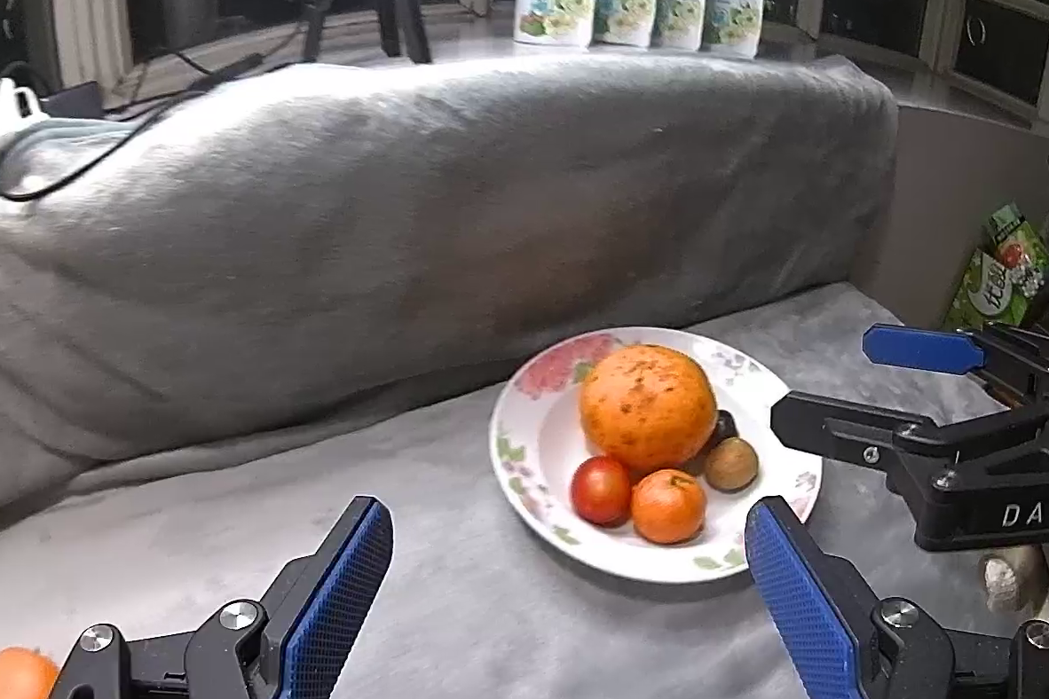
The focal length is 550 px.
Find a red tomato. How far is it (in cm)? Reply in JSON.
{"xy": [602, 482], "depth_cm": 26.0}
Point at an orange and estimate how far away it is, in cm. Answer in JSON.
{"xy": [646, 402], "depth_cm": 26.4}
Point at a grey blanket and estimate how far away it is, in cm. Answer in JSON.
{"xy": [340, 246], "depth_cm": 24.5}
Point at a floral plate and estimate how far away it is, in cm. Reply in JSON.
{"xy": [537, 442], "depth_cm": 29.4}
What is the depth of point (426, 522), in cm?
26.8
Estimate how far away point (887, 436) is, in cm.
13.4
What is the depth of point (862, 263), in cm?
50.0
